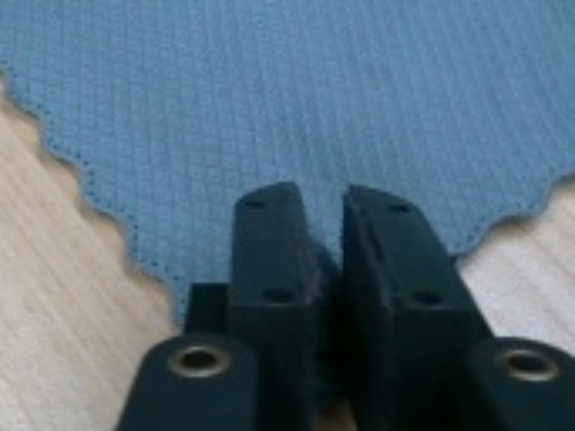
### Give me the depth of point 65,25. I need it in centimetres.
14.3 centimetres

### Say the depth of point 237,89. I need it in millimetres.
136 millimetres

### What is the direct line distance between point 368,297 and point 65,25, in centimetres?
9.3 centimetres

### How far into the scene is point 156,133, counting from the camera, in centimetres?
13.0 centimetres

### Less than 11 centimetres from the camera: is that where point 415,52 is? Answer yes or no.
no

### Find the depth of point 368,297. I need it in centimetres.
8.2 centimetres

